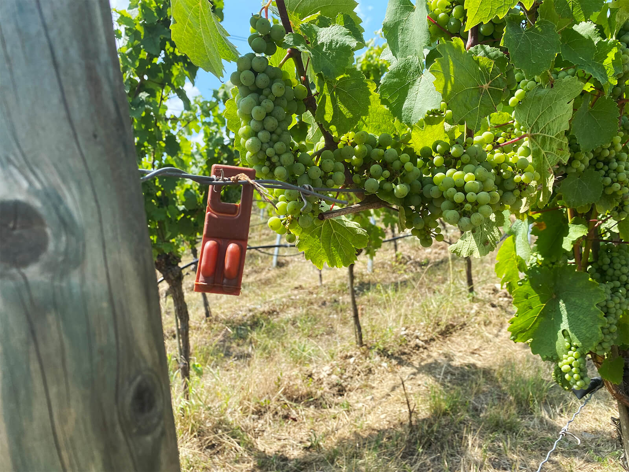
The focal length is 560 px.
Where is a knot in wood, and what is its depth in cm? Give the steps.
Location: (143, 404)
Endpoints: (141, 434), (146, 372)
Size in the image = √((146 - 141)² + (434 - 372)²) = 62 px
True size ≈ 4.5 cm
Distance from the camera = focal length · true size / size in the image = 560 · 4.5 / 62 = 40.6 cm
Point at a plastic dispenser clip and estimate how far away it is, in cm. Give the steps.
Location: (225, 236)
Endpoints: (216, 292), (234, 166)
Size in the image = √((234 - 216)² + (292 - 166)²) = 127 px
True size ≈ 12.7 cm
Distance from the camera = focal length · true size / size in the image = 560 · 12.7 / 127 = 56.0 cm
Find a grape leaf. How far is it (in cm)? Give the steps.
Location: (548, 126)
Endpoints: (539, 203), (555, 81)
Size in the image = √((555 - 539)² + (203 - 81)²) = 123 px
True size ≈ 14.2 cm
Distance from the camera = focal length · true size / size in the image = 560 · 14.2 / 123 = 64.7 cm
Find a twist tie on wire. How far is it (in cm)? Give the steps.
Location: (255, 186)
Endpoints: (221, 169), (275, 207)
Size in the image = √((275 - 221)² + (207 - 169)²) = 66 px
True size ≈ 6.6 cm
Distance from the camera = focal length · true size / size in the image = 560 · 6.6 / 66 = 56.0 cm
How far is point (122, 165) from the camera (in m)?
0.40
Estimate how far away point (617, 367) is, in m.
0.88
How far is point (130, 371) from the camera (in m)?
0.40
